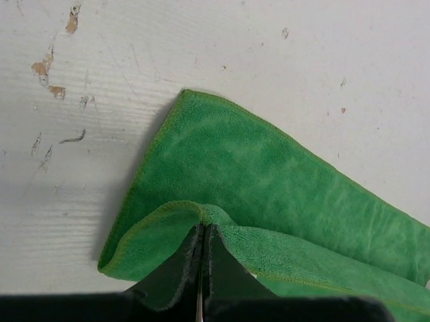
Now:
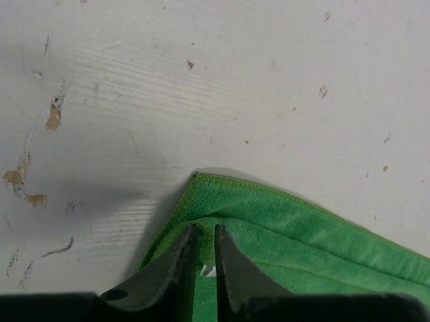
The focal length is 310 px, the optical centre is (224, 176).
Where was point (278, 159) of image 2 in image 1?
[251, 87]
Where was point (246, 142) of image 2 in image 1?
[224, 67]
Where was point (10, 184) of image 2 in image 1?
[37, 74]
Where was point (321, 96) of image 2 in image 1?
[284, 37]
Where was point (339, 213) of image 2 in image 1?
[306, 146]
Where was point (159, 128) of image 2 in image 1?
[154, 45]
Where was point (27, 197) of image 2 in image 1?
[49, 87]
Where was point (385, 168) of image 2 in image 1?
[343, 110]
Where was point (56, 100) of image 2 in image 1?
[74, 8]
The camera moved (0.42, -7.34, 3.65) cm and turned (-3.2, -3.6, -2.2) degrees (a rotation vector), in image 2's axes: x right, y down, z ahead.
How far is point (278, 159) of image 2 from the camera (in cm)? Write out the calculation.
Match in image 1: (251, 87)
Lens distortion: small
Corrected for the turn = (251, 87) rotated by (3.2, 3.6, 2.2) degrees = (275, 69)
Shift in y = 69 - 159 = -90 px
Pixels from centre = 69 - 176 = -107 px
Depth = (focal length * move down - pixels from centre * move ahead) / shift = (310 * (-7.34) - (-107) * 3.65) / (-90) = (-2275.4 - (-390.55)) / (-90) = -1884.85 / (-90) = 20.9 cm
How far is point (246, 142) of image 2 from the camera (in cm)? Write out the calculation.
Match in image 1: (224, 67)
Lens distortion: small
Corrected for the turn = (224, 67) rotated by (3.2, 3.6, 2.2) degrees = (248, 47)
Shift in y = 47 - 142 = -95 px
Pixels from centre = 47 - 176 = -129 px
Depth = (focal length * move down - pixels from centre * move ahead) / shift = (310 * (-7.34) - (-129) * 3.65) / (-95) = (-2275.4 - (-470.85)) / (-95) = -1804.55 / (-95) = 19.0 cm
